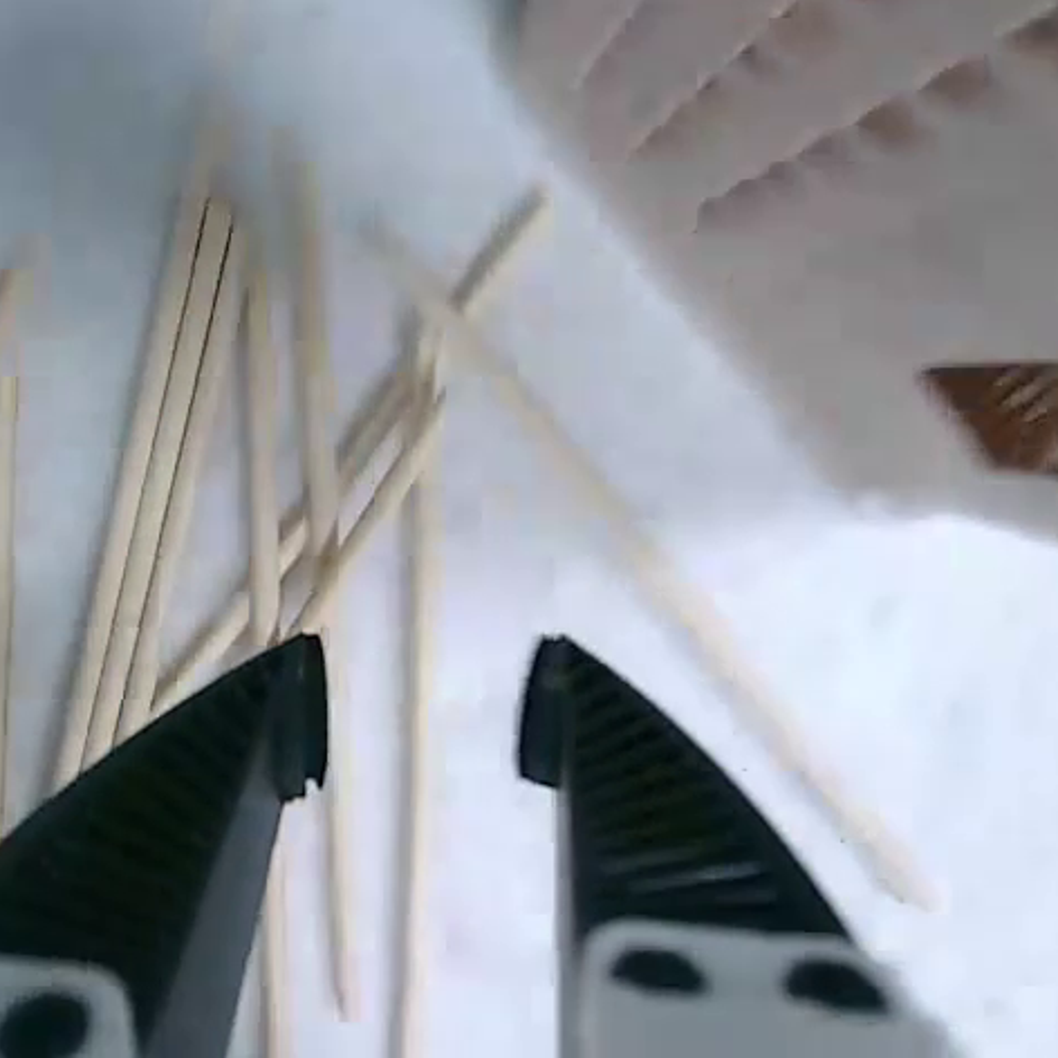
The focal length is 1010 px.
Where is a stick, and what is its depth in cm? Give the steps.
Pixel: (671, 592)
Edge pixels: (385, 236), (921, 904)
Span in the image = sqrt((921 - 385)**2 + (904 - 236)**2) = 856 px
Real span ~ 19.7 cm
Distance from the camera = focal length * real span / span in the image = 1010 * 19.7 / 856 = 23.2 cm
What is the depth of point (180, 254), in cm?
21.6
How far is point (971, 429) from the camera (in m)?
0.16
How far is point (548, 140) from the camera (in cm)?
21.5
